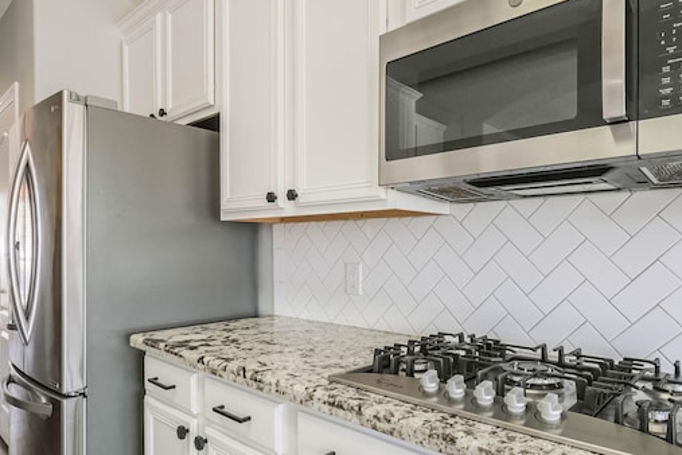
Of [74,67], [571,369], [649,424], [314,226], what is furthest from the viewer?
[74,67]

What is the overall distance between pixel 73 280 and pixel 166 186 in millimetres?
488

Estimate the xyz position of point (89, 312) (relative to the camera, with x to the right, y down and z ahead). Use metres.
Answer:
(-0.88, 0.30, 1.68)

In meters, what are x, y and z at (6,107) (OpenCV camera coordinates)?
(-1.98, -0.71, 2.92)

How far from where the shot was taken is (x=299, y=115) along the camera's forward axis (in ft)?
5.36

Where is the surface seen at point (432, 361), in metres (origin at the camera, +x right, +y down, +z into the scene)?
(0.23, 0.33, 1.13)

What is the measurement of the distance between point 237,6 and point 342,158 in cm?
87

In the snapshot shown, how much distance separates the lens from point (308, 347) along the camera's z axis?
1.49 m

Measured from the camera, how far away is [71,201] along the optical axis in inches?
66.4

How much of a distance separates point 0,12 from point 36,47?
0.83 metres

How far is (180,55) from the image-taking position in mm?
2192

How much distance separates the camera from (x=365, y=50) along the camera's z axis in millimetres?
1430

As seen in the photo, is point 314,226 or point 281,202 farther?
point 314,226

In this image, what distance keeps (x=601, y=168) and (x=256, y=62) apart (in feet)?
4.25

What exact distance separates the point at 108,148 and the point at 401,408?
1.43 metres

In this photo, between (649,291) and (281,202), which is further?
(281,202)

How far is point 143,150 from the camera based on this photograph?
186cm

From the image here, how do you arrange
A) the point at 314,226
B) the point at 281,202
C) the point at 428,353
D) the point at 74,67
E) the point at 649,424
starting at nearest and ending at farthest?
the point at 649,424 → the point at 428,353 → the point at 281,202 → the point at 314,226 → the point at 74,67

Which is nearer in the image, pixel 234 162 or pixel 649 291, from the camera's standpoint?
pixel 649 291

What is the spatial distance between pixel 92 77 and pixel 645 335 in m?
2.77

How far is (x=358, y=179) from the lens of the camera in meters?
1.44

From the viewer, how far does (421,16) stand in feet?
4.23

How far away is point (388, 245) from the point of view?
175 centimetres
